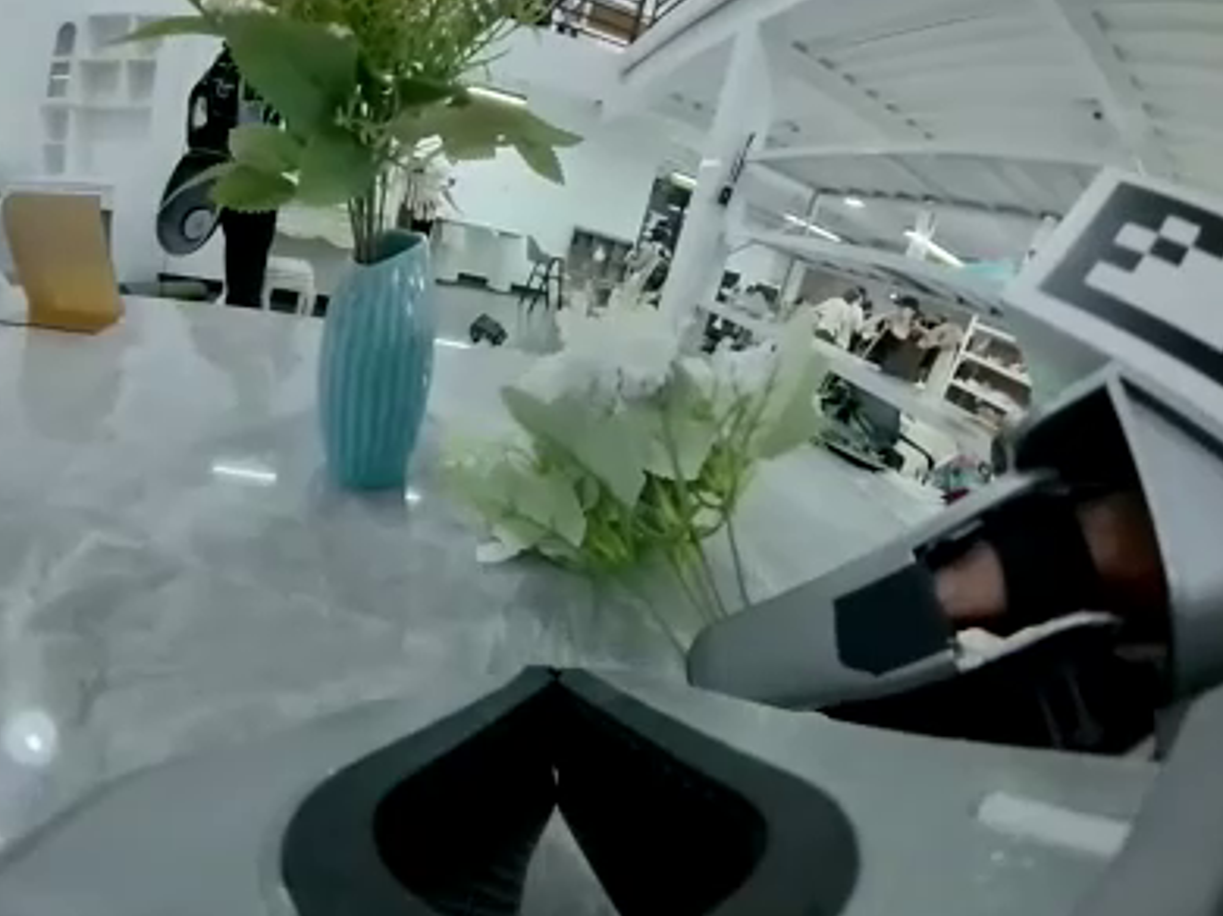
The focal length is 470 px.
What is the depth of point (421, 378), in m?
0.220
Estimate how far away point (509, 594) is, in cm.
19.4
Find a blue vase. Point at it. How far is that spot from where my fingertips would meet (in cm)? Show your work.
Where the fingertips would meet: at (586, 651), depth ≈ 11.0 cm
Blue vase: at (374, 365), depth ≈ 20.2 cm
Forward = object depth - fingertip depth = 20.2 - 11.0 = 9.2 cm
Right of the fingertips ≈ -8.7 cm
Down from the fingertips ≈ -8.4 cm
Straight-line distance = √(forward² + right² + down²) = √(9.2² + (-8.7)² + (-8.4)²) = 15.2 cm
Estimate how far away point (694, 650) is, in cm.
12.5
